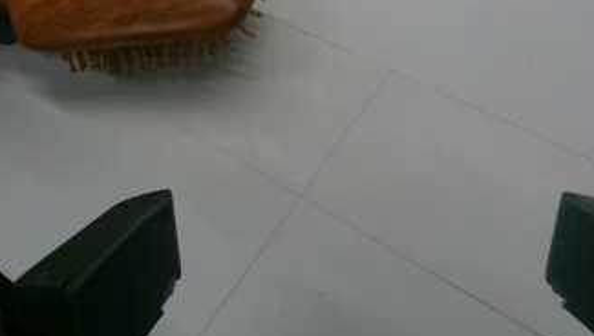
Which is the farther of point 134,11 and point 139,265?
point 134,11

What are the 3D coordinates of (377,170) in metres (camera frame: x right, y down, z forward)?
(0.041, 0.002, 0.199)

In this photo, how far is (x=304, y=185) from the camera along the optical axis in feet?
0.66

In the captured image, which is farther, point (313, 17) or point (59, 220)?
point (313, 17)

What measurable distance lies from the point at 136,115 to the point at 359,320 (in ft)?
0.54

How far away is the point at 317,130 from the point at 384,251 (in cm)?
7.4

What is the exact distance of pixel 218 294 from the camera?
180mm

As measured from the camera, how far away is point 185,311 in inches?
7.00

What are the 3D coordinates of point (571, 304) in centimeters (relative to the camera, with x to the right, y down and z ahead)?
(6.2, 3.1, 8.4)

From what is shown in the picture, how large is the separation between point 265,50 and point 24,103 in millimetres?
145

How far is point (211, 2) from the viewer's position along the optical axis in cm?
20.0

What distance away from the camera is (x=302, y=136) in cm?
21.3

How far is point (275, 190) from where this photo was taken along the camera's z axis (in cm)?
20.1

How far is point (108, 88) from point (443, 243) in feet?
0.68

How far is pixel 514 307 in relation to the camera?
0.16 meters

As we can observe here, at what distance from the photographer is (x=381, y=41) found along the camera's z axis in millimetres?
238

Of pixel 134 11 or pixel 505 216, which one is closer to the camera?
pixel 505 216

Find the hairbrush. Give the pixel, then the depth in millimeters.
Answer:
[130, 2], 207 millimeters
